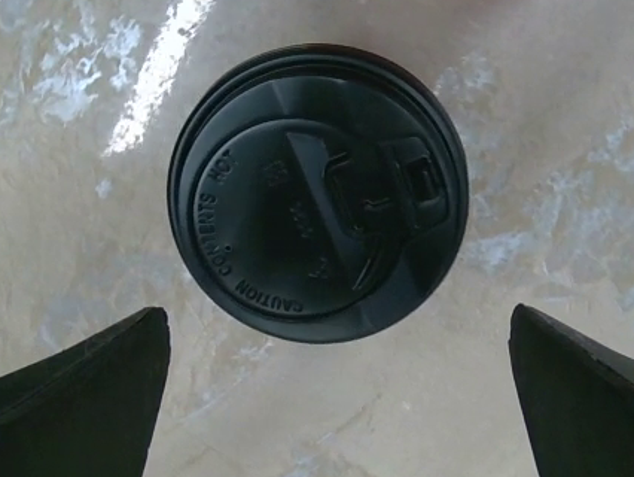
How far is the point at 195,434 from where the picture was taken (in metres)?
0.31

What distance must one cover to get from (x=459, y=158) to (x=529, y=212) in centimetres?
11.3

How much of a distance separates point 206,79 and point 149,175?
0.165 ft

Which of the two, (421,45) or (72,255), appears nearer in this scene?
(421,45)

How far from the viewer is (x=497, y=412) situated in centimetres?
29.5

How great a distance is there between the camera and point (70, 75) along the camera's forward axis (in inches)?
10.07

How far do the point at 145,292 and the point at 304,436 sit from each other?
110 millimetres

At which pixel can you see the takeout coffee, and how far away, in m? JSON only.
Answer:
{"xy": [317, 215], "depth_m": 0.165}

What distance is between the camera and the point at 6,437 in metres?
0.08

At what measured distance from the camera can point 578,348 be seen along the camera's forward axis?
108 millimetres

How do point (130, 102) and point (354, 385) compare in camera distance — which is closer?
point (130, 102)

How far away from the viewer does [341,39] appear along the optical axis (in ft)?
0.80

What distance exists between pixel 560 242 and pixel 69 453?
0.758ft

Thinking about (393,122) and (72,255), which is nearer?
(393,122)

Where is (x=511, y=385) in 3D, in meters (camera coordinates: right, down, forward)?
(0.098, 0.074, 0.290)

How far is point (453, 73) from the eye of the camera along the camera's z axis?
9.68 inches

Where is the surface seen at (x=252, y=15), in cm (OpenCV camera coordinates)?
(-2.7, -9.2, 24.4)

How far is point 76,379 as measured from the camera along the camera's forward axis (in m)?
0.10
